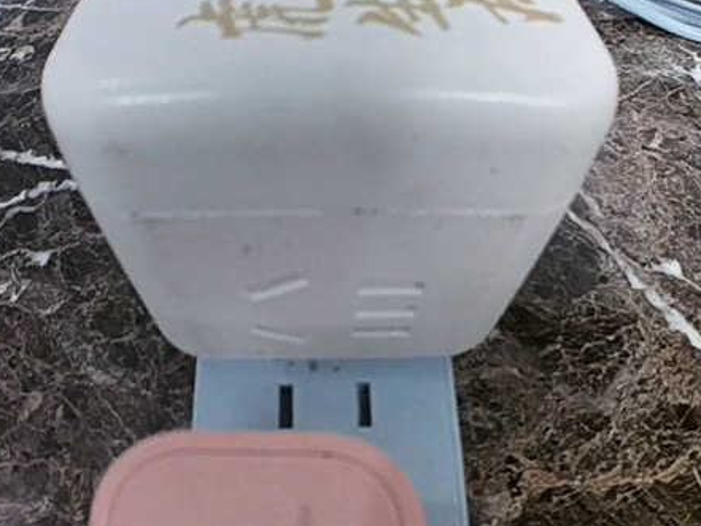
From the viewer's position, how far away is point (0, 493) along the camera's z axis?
0.14 m

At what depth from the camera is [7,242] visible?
0.18 meters

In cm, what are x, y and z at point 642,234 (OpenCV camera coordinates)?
(10.0, -1.0, 16.9)

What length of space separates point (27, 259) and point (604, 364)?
200mm

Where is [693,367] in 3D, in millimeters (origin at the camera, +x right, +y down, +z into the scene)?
(109, 32, 147)

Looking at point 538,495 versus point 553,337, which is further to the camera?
point 553,337

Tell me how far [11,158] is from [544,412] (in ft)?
0.74

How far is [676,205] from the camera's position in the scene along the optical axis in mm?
174

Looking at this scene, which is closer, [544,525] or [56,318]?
[544,525]

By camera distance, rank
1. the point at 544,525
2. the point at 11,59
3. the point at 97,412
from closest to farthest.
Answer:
the point at 544,525, the point at 97,412, the point at 11,59

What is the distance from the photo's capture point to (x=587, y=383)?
14.8cm

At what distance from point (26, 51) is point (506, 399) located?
27.5 cm

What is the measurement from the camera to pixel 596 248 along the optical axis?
0.17 meters

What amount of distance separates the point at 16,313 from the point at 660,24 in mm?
297

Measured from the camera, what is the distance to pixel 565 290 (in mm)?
162

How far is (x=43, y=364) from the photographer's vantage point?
0.521 ft

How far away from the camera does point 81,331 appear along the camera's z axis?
16.4 cm

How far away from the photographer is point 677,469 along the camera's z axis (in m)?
0.13

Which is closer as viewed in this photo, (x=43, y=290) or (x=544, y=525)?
(x=544, y=525)

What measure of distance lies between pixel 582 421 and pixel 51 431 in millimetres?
161

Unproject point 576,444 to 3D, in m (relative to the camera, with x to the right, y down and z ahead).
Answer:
(0.065, 0.051, 0.140)

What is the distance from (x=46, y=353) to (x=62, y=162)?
82 millimetres

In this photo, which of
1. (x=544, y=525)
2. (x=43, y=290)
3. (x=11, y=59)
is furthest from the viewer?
(x=11, y=59)
